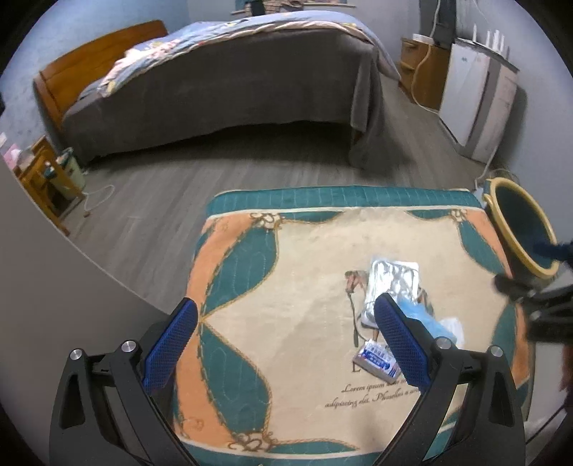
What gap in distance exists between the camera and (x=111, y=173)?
0.95 metres

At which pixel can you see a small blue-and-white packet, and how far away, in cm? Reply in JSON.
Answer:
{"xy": [376, 360], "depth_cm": 19.9}

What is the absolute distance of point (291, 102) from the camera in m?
0.65

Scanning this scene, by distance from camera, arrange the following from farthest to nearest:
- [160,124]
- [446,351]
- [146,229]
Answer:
[160,124] > [146,229] > [446,351]

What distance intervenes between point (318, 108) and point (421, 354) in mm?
756

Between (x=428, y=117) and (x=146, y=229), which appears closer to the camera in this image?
(x=146, y=229)

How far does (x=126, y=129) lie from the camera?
83.4 cm

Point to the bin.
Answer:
(519, 229)

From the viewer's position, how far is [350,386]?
0.19 metres

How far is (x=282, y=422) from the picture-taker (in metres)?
0.17

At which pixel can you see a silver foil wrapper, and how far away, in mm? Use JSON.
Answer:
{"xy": [392, 283], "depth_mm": 249}

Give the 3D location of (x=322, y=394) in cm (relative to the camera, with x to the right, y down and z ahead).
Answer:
(3.8, 17.0, 19.1)

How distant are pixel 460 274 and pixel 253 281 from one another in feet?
0.98

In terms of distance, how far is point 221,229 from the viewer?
323 millimetres

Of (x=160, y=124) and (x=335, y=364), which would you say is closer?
(x=335, y=364)

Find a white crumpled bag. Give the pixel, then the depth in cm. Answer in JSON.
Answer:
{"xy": [453, 326], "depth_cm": 20.4}

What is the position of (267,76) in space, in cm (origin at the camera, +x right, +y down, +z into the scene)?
(-6.6, -53.8, 59.7)

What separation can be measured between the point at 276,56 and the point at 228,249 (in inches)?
25.54

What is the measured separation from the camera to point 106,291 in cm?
19.4

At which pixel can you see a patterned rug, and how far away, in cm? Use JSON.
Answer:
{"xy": [294, 287], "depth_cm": 27.0}

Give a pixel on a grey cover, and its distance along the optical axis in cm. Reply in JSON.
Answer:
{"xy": [222, 86], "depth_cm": 64.6}

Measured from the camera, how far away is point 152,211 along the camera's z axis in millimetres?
718

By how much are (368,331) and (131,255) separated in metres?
0.73
